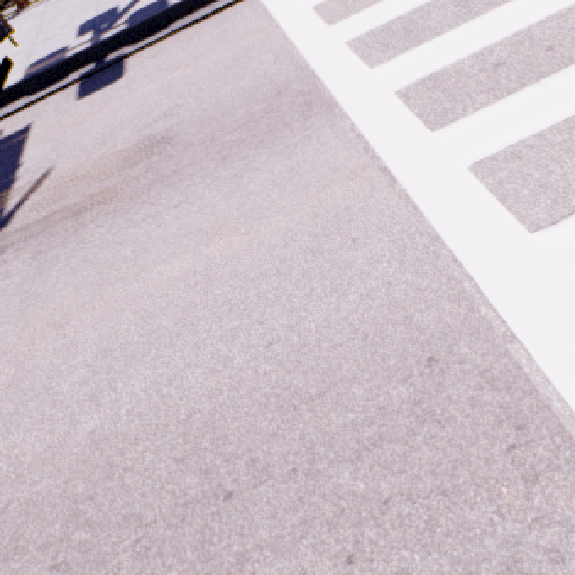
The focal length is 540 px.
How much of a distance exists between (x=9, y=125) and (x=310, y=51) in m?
4.82

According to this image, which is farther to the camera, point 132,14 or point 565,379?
point 132,14

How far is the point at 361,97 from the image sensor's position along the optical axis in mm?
4972

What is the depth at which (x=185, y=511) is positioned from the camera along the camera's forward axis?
2943 mm

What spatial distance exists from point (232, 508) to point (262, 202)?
2.46 m

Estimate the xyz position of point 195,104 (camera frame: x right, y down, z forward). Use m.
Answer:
(-1.04, -2.13, 6.22)

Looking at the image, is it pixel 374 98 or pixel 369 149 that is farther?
pixel 374 98

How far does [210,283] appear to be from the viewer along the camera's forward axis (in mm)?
4063

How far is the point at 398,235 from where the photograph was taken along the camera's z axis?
3633 millimetres

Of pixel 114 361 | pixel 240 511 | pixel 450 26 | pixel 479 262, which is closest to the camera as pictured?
pixel 240 511

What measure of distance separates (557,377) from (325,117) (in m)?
3.27

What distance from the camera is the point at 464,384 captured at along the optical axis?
109 inches

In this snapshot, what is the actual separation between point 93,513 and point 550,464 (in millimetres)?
2432

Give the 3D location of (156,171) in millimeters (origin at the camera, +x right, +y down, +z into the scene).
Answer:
(-1308, -1184, 5508)

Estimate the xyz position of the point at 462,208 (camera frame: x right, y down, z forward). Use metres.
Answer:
(1.19, -0.54, 3.57)

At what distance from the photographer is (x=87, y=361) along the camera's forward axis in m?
4.03

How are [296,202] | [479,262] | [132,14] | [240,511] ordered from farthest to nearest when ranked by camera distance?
1. [132,14]
2. [296,202]
3. [479,262]
4. [240,511]

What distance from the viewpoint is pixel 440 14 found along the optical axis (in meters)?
5.44

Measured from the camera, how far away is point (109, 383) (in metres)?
3.79

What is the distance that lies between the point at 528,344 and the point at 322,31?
4.88 meters

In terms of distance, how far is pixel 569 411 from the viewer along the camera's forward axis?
2.48 metres

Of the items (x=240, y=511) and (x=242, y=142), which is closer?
(x=240, y=511)

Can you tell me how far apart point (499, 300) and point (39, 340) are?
346 cm
